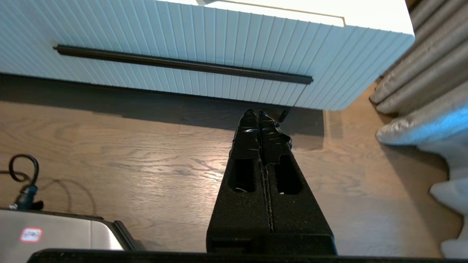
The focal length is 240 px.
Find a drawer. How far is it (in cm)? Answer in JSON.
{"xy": [205, 44], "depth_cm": 49.2}
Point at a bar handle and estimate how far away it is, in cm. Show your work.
Location: (182, 65)
Edges: (54, 49), (313, 81)
Apparent size = sqrt((313 - 54)**2 + (81 - 49)**2) = 261 px
Real size ~ 60.0 cm
Depth = focal length * real size / apparent size = 240 * 60.0 / 261 = 55.2 cm
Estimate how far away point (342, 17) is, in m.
0.431
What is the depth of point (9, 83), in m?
0.793
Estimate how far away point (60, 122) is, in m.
0.748
